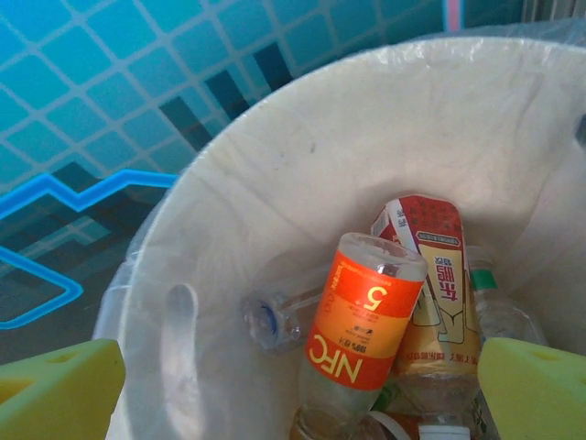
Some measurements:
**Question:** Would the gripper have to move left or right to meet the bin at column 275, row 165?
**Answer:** left

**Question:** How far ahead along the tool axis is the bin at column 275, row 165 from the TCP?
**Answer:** around 177 millimetres

